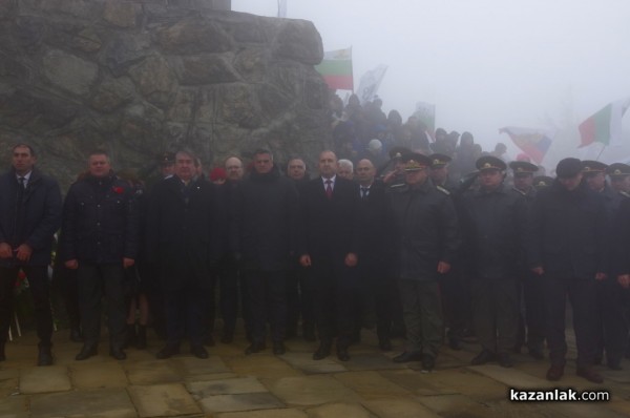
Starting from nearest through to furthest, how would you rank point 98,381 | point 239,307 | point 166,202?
1. point 98,381
2. point 166,202
3. point 239,307

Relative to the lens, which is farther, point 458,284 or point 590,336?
point 458,284

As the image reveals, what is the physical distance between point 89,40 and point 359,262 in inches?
184

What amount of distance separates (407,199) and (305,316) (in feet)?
6.07

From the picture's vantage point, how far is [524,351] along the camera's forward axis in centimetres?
757

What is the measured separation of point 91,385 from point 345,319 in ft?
8.15

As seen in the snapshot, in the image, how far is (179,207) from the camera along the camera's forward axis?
6.80 meters

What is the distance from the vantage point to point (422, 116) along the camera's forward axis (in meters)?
16.7

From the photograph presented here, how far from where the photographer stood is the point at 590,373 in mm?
6152

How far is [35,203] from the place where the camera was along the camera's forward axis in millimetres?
6379

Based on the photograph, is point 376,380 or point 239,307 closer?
point 376,380

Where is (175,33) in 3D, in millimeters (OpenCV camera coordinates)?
(-1846, -2333, 9133)

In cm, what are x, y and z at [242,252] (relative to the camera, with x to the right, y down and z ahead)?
(-75, 45, 707)

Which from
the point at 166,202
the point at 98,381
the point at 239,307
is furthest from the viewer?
the point at 239,307

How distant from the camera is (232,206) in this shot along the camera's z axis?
7109 mm

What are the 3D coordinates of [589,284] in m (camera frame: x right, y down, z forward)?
(2.50, 0.68, 6.27)

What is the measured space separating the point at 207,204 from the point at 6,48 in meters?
3.63

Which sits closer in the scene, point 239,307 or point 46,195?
point 46,195

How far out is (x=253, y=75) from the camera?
9.43 metres

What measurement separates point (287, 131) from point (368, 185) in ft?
8.49

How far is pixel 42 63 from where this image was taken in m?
8.60

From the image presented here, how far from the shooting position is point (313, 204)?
704 centimetres

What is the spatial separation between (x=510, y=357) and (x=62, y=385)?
4.35 m
